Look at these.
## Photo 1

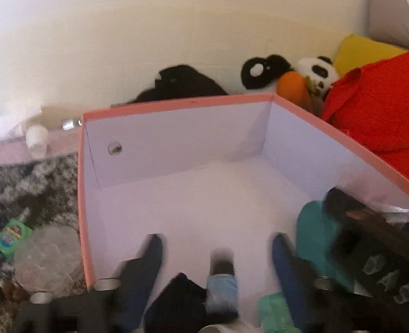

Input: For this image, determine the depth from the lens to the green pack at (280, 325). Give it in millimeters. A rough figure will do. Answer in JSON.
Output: {"result_mm": 148}
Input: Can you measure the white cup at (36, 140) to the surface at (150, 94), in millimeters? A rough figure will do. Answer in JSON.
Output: {"result_mm": 341}
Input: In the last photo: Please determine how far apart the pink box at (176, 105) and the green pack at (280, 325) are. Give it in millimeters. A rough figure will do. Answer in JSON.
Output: {"result_mm": 287}
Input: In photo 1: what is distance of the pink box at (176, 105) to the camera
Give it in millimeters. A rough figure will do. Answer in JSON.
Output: {"result_mm": 273}
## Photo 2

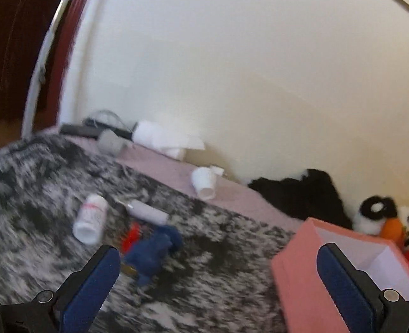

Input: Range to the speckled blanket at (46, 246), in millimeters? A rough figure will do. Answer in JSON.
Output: {"result_mm": 191}
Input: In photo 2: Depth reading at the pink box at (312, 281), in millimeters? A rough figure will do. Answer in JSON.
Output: {"result_mm": 213}
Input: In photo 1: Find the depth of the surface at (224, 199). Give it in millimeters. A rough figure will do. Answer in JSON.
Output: {"result_mm": 301}
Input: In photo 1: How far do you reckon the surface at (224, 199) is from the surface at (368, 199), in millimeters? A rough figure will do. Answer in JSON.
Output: {"result_mm": 212}
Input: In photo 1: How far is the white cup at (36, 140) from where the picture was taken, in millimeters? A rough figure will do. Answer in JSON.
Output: {"result_mm": 353}
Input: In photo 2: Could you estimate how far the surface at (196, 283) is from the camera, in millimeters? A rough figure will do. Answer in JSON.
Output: {"result_mm": 243}
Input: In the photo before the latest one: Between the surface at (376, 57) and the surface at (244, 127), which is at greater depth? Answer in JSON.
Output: {"result": "surface at (376, 57)"}
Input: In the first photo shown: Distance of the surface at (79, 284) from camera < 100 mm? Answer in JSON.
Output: {"result": false}
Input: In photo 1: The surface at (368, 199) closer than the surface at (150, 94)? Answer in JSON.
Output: {"result": true}
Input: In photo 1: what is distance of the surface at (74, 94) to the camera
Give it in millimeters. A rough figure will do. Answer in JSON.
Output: {"result_mm": 520}
